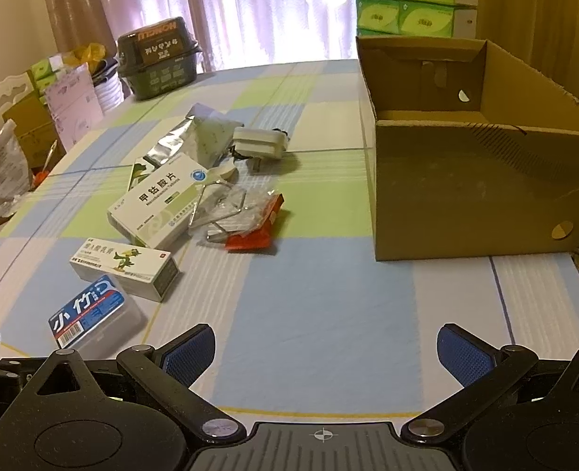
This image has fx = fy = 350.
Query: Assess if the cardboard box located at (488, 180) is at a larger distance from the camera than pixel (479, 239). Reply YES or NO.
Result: NO
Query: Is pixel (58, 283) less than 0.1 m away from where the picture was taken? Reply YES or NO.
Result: NO
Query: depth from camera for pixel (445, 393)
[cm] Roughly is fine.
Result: 20 cm.
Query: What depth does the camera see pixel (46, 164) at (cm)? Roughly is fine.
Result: That's 110 cm.
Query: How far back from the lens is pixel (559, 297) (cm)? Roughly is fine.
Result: I'd estimate 23 cm.
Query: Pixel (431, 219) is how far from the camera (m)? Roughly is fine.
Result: 0.26 m or so.
